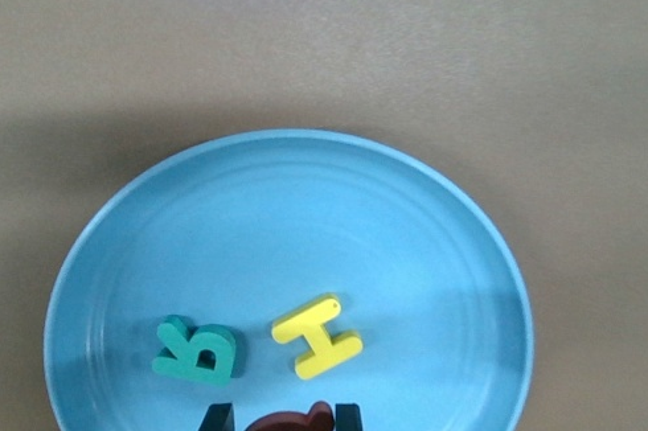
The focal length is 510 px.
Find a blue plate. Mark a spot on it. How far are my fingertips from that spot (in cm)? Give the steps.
Where the fingertips would meet: at (283, 429), depth ≈ 16.4 cm
Blue plate: at (254, 224), depth ≈ 20.9 cm
Ahead = object depth − fingertip depth = 20.9 − 16.4 = 4.5 cm
Right of the fingertips ≈ -1.5 cm
Down from the fingertips ≈ -6.7 cm
Total distance = √(ahead² + right² + down²) = √(4.5² + (-1.5)² + (-6.7)²) = 8.2 cm
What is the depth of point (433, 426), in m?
0.236
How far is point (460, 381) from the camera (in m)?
0.229
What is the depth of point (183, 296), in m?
0.216
